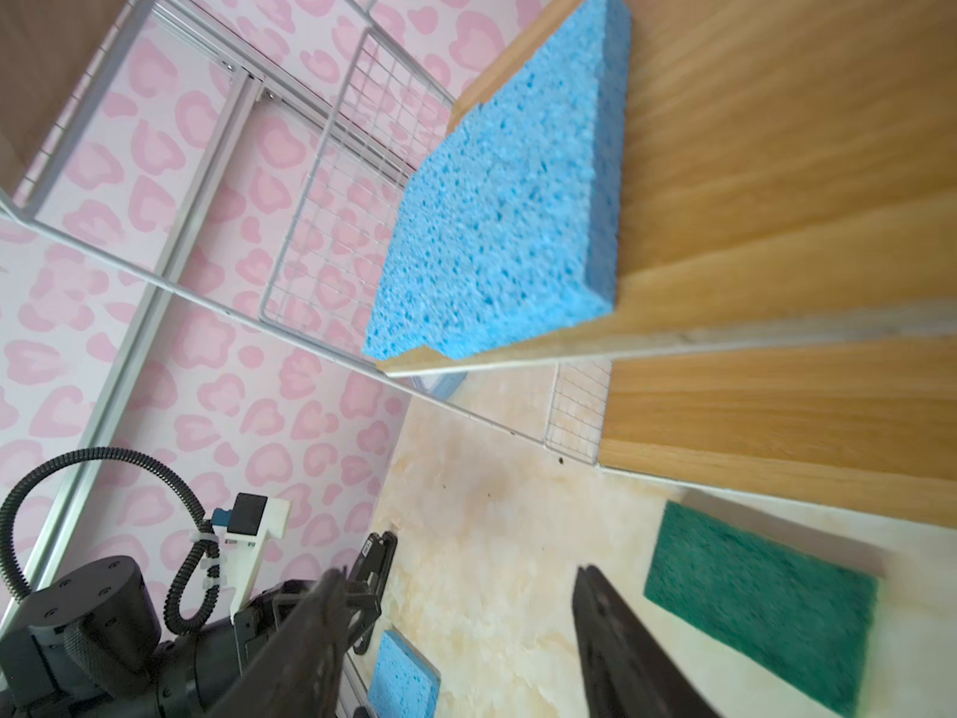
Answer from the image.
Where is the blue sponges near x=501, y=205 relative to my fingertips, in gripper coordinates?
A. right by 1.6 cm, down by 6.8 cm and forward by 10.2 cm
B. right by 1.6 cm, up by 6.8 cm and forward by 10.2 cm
B.
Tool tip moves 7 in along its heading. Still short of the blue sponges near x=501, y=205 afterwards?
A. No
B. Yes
A.
